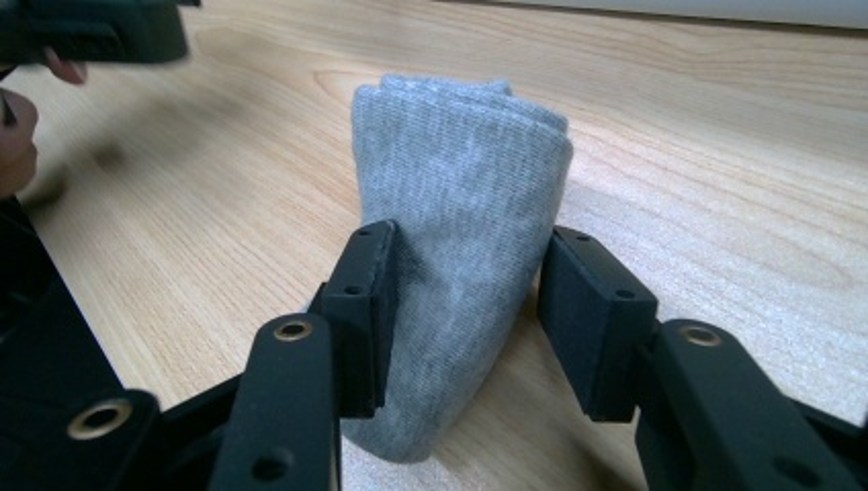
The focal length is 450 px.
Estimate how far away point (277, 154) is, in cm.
18.3
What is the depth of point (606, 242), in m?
0.116
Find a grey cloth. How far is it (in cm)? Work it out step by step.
Location: (461, 150)
Opposite edges: (453, 420), (464, 84)
Span in pixels = √((464 - 453)² + (420 - 84)²) = 336 px
True span ≈ 6.7 cm
Depth = focal length · true span / span in pixels = 450 · 6.7 / 336 = 9.0 cm
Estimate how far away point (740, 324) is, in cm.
9.6
